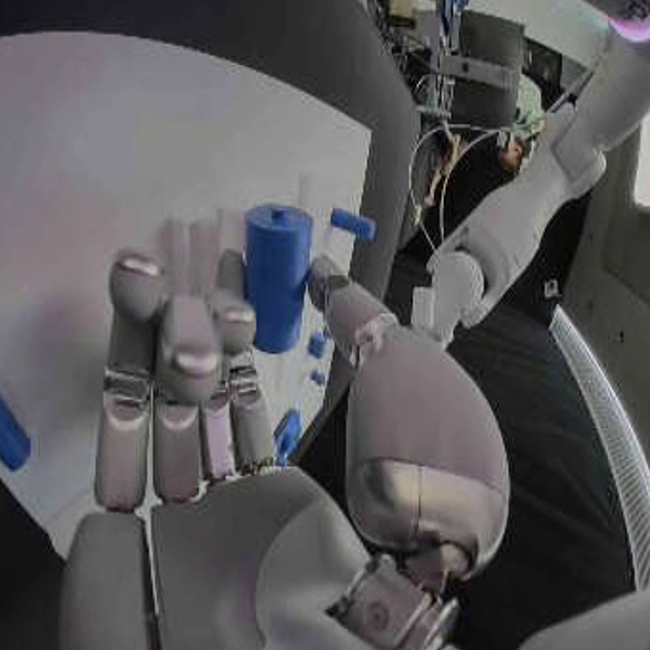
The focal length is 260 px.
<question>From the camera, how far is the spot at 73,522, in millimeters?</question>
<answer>82</answer>
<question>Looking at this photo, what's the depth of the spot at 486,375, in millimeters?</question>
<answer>1549</answer>
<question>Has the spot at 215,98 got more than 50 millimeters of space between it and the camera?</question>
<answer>Yes</answer>
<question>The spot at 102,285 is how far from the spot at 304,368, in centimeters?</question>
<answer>26.5</answer>
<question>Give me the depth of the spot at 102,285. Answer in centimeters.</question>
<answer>8.0</answer>
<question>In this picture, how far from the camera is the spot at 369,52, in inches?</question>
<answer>9.2</answer>
